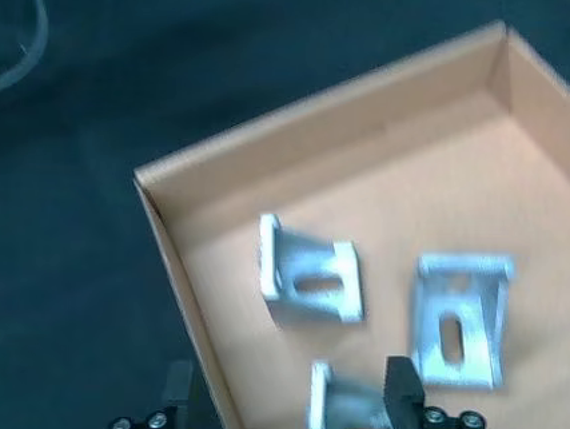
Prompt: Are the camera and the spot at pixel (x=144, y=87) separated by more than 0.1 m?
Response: Yep

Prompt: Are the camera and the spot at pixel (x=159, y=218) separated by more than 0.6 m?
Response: Nope

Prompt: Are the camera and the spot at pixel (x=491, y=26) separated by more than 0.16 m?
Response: Yep

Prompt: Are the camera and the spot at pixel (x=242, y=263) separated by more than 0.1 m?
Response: Yep

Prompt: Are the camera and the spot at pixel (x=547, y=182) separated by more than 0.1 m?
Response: Yep

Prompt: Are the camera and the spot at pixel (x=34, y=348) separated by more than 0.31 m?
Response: Nope

